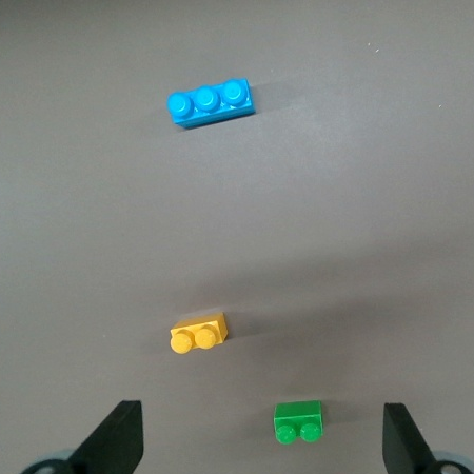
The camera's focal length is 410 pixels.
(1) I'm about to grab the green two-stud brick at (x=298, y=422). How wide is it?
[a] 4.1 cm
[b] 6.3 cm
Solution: b
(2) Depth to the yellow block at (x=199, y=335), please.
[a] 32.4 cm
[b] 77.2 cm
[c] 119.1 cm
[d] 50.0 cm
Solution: d
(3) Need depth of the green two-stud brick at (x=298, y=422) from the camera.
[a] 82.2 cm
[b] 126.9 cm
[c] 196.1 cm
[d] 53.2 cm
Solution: d
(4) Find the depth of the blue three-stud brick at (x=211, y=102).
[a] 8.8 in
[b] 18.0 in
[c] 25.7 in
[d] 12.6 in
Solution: b
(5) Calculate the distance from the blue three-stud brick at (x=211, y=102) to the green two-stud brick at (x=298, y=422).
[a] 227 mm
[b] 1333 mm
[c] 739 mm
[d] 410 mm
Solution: d
